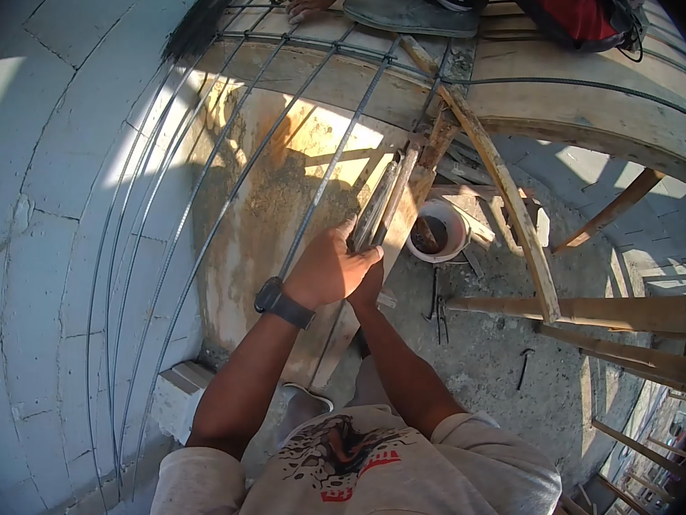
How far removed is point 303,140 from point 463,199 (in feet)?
3.514

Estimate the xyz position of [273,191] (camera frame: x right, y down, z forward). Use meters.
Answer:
(-0.202, -0.193, 0.768)

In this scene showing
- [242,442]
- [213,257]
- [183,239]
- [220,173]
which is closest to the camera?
[242,442]

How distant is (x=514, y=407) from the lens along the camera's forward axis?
4.238 ft

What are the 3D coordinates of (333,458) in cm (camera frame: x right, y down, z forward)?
(-0.7, 26.9, 29.8)

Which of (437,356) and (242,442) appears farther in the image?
(437,356)

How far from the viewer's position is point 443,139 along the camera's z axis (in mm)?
483

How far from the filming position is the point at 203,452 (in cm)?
21.8

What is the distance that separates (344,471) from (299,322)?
8.17 inches

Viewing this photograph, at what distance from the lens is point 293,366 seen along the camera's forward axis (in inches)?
49.46

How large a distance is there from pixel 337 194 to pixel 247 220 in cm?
33.2

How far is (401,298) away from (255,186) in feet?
2.960

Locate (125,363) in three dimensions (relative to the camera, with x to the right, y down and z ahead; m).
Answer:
(-0.797, 0.395, 0.729)

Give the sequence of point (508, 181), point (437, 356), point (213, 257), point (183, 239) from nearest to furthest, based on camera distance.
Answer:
point (508, 181) → point (183, 239) → point (213, 257) → point (437, 356)

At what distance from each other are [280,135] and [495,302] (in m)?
0.868

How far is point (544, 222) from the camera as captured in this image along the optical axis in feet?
3.885

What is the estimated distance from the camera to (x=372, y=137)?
0.623m

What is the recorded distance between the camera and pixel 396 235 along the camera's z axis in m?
0.738

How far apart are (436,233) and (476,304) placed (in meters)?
0.455

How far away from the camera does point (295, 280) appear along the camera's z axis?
293 mm

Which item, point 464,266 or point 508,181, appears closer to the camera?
point 508,181

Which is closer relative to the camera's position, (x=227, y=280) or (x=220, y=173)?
(x=220, y=173)

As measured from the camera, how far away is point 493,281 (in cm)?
136.6
